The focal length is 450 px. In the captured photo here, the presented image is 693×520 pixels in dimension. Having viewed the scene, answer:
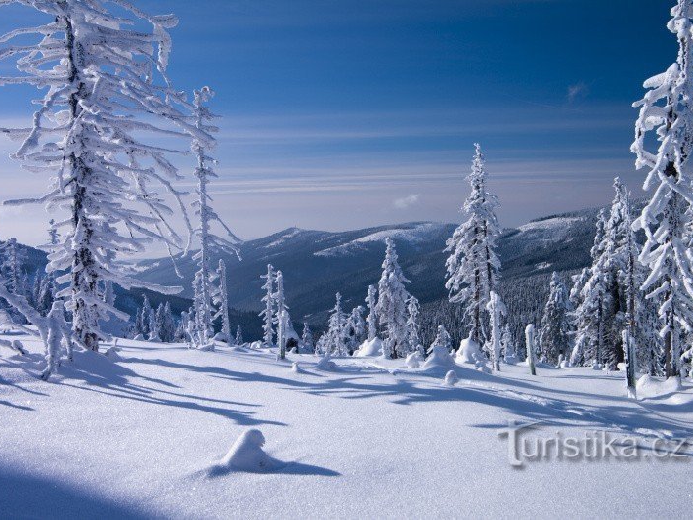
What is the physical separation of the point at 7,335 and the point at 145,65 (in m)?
7.11

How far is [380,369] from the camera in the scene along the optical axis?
30.5 feet

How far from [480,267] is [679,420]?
74.5 ft

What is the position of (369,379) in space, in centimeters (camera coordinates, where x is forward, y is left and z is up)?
(747, -39, -198)

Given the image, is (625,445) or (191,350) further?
(191,350)

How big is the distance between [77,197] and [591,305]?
3341cm

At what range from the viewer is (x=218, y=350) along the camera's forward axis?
11.5 metres

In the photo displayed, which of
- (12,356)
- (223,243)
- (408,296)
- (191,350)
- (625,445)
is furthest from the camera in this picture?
(408,296)

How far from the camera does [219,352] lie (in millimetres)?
10195

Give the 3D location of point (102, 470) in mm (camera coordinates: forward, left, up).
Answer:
(3290, 1735, -1499)

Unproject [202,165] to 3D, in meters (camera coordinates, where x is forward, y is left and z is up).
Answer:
(28.80, 8.99, 5.92)

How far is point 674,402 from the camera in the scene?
977 cm

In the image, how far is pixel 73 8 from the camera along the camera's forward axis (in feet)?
21.5

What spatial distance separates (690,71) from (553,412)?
39.1 ft

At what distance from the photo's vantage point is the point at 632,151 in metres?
13.3

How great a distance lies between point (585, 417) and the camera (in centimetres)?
642

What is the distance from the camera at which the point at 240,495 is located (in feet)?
10.2

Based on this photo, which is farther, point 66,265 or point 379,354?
point 379,354

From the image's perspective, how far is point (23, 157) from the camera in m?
6.21

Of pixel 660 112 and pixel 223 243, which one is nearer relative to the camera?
pixel 660 112

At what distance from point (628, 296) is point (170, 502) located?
33.7 meters

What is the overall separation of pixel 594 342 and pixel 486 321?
28.0 ft

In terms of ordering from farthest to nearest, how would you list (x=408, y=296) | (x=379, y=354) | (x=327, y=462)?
(x=408, y=296) > (x=379, y=354) > (x=327, y=462)
